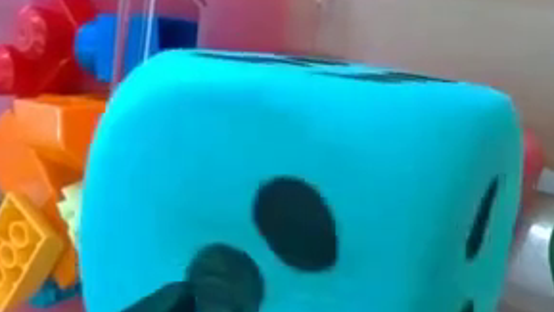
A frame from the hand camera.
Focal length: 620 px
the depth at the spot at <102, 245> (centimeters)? 13.3
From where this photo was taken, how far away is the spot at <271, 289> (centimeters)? 11.4
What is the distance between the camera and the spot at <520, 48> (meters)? 0.241
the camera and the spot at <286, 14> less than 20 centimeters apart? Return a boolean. False
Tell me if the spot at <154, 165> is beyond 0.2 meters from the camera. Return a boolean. False
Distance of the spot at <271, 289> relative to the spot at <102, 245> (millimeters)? 41
